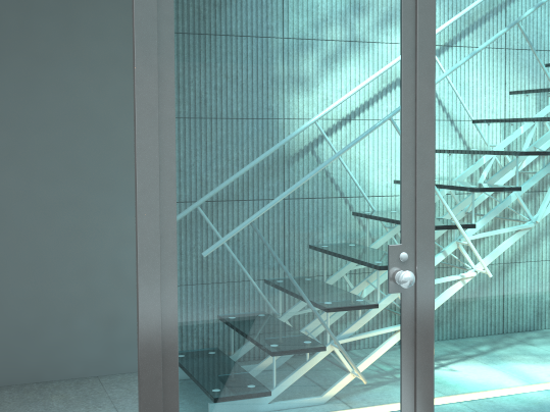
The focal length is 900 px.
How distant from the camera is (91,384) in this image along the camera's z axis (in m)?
4.22

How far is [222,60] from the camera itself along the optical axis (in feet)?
7.96

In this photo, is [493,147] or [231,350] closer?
[231,350]

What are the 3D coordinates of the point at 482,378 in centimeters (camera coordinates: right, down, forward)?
(64, 53, 275)

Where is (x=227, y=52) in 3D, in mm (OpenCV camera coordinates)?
(-126, -409, 2428)

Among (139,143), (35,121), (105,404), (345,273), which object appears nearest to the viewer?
(139,143)

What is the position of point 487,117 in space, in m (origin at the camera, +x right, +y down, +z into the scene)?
(0.64, -0.27, 2.69)

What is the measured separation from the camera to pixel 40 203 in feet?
13.9

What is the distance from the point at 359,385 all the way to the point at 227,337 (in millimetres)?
431

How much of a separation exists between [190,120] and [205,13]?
285 mm

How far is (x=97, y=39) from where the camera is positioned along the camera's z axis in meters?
4.27

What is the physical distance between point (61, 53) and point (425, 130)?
85.8 inches

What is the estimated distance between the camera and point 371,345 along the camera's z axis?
262 centimetres

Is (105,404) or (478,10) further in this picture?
(105,404)

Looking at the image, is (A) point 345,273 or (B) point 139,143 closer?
(B) point 139,143

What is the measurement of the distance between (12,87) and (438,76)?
2254mm

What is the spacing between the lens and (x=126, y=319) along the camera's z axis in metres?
4.40

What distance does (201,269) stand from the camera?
96.4 inches

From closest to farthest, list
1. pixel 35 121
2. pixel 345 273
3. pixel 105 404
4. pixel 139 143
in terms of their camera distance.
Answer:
pixel 139 143, pixel 345 273, pixel 105 404, pixel 35 121

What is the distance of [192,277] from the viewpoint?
2442 millimetres

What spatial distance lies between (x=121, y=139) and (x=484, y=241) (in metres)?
2.15

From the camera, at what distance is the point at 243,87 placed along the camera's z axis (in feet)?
8.03

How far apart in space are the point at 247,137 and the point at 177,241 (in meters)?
0.34
